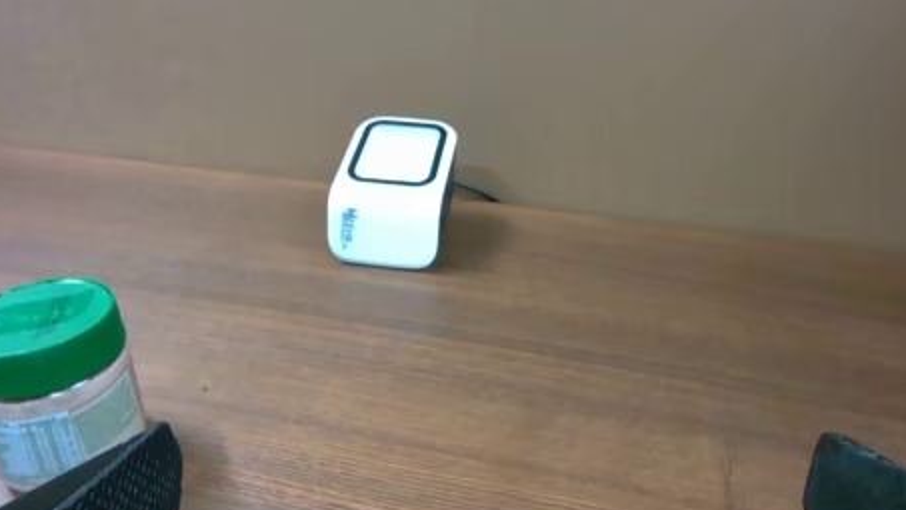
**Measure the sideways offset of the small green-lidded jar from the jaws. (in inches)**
Left 7.4 inches.

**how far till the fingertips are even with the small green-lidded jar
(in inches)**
~5.7 inches.

